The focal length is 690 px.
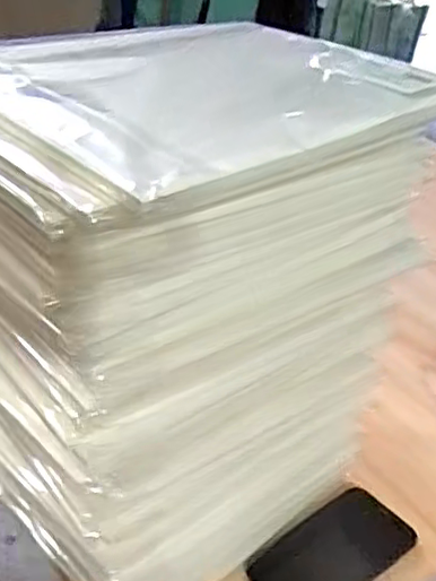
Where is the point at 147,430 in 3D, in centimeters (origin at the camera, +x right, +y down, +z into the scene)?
(-3.9, 7.8, 38.0)

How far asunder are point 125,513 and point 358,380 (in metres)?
0.217

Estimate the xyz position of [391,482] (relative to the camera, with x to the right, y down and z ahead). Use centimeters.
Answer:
(16.5, 18.4, 66.3)

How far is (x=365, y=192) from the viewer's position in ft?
1.387

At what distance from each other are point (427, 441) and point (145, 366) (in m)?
0.467

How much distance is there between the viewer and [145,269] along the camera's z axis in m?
0.332

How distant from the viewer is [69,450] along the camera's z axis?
354 mm

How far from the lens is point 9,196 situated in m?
0.294

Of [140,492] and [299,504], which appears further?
[299,504]

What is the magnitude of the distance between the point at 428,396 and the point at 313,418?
311mm

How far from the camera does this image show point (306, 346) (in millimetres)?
451

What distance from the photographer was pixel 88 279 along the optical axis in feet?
1.030

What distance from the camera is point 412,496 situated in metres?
0.658

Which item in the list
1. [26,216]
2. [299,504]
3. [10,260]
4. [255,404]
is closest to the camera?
[26,216]

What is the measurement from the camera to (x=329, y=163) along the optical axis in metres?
0.391

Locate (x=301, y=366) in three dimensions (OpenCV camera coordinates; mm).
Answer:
(54, 51, 461)

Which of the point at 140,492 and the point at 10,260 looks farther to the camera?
the point at 140,492

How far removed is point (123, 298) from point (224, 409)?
126mm

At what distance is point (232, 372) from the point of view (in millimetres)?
407

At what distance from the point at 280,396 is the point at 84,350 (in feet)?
0.605

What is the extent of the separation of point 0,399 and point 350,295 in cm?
23.3

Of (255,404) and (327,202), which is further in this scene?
(255,404)

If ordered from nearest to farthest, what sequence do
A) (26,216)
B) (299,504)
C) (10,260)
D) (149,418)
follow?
(26,216), (10,260), (149,418), (299,504)
